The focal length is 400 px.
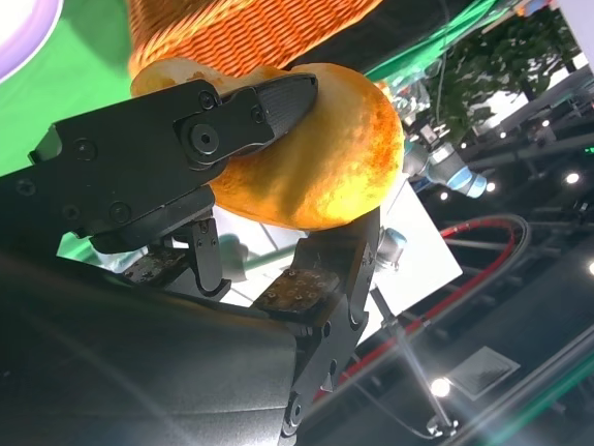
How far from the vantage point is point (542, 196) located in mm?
4904

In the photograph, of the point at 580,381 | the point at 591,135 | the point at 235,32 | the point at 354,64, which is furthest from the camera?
the point at 591,135

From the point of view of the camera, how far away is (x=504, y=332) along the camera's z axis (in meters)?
3.157

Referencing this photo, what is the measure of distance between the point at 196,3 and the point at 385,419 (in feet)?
10.473

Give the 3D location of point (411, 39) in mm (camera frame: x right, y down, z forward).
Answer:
(256, -408, 888)

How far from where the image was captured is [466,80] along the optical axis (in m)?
3.579

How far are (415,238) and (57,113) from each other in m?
1.732

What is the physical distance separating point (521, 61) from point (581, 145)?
1.971m

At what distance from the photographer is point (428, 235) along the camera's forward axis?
6.380ft

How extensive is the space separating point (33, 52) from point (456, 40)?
1.018m

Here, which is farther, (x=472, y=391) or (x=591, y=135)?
(x=591, y=135)

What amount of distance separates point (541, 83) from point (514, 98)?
27.8cm

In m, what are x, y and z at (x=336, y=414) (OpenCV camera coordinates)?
(0.313, 1.528, 3.169)

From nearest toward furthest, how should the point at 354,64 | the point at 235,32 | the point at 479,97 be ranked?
the point at 235,32 < the point at 354,64 < the point at 479,97

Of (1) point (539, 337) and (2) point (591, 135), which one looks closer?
(1) point (539, 337)

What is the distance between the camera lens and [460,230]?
4.975 meters

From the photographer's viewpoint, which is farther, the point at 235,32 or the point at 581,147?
the point at 581,147

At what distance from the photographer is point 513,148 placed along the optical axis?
490.2cm

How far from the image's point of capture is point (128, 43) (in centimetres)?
38.8

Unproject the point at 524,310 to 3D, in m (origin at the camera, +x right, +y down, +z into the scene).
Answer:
(1.878, 0.727, 3.259)

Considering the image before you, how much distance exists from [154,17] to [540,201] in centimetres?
560.0

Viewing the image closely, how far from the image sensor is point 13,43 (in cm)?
27.3

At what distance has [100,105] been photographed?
46.2 centimetres
